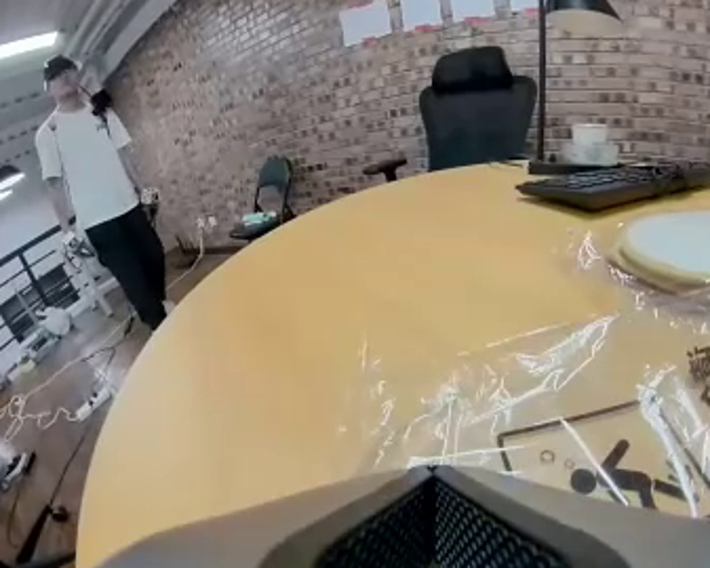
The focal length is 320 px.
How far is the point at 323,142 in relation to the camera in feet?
6.96

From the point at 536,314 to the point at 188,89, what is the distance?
336.0cm

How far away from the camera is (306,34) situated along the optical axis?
1804 millimetres

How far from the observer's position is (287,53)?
1.94 m

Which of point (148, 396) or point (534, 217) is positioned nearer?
point (148, 396)

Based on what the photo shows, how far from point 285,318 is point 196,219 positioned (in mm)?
3592

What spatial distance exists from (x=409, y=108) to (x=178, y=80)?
226.4 centimetres

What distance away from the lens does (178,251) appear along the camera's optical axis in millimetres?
3829

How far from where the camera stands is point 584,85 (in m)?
1.15

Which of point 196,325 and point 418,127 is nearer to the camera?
point 196,325

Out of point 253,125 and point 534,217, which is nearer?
point 534,217

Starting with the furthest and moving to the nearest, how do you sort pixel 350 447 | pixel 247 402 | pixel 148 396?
pixel 148 396
pixel 247 402
pixel 350 447

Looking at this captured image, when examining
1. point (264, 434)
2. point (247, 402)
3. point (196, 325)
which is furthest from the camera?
point (196, 325)

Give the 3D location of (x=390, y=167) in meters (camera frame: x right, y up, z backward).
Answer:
(0.129, 0.463, -1.228)

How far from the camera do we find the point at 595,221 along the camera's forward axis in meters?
0.27

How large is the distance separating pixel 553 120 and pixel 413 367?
5.647 ft

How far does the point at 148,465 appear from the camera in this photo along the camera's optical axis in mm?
147

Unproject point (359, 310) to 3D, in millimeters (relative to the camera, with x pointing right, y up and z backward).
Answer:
(3, -19, -228)

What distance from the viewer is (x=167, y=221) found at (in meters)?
3.73

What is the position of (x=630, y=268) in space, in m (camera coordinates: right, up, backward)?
(0.171, 0.014, -0.153)

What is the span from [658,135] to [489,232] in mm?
1627

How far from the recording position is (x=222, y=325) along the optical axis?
0.27 m

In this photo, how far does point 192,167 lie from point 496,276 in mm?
3449
